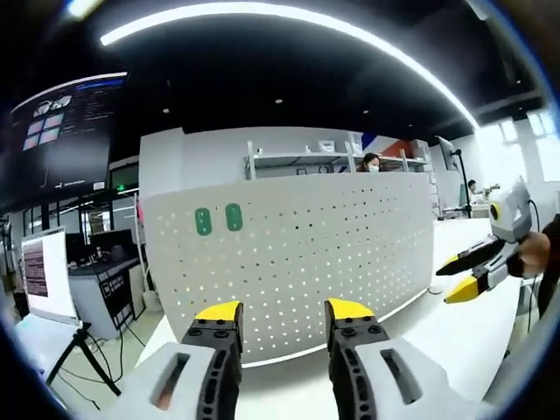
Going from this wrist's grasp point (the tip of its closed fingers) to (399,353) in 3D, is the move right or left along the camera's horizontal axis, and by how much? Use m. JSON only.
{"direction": "right", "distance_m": 0.046}

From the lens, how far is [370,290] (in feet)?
1.185

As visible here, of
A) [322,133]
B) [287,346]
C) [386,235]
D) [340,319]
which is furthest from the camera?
[322,133]

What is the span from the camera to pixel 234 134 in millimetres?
2819

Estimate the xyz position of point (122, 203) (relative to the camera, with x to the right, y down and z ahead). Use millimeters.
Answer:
(-2963, -217, 2493)

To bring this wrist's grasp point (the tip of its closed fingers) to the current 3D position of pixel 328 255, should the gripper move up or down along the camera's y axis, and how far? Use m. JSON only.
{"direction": "down", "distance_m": 0.026}

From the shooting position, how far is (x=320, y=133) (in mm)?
3219

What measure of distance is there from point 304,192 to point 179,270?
258mm

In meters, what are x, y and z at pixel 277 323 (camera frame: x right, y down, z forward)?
(-0.007, 0.205, 0.309)

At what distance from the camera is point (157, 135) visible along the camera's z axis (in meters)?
2.272

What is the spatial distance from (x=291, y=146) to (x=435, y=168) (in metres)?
4.167

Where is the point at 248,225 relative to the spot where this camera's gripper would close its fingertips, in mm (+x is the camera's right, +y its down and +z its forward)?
(-51, -34, 177)

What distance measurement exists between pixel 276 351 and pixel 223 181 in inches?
106.19

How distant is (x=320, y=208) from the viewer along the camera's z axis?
13.12 inches

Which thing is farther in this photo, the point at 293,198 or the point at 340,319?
the point at 293,198

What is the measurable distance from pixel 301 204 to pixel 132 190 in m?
3.576

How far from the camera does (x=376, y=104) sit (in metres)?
2.547

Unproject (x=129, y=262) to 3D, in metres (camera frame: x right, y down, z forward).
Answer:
(-1.931, 0.594, 1.703)

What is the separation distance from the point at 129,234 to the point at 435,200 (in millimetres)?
6306

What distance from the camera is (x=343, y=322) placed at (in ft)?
0.246

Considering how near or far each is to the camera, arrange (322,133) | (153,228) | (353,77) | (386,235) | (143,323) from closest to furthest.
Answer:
(153,228), (386,235), (143,323), (353,77), (322,133)

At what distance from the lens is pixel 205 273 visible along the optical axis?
0.282m

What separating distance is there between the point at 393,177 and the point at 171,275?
1.680 feet

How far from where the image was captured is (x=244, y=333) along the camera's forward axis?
0.293 metres

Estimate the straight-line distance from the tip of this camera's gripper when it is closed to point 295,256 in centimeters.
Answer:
19.8

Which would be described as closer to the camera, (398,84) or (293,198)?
(293,198)

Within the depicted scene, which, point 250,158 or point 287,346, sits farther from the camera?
point 250,158
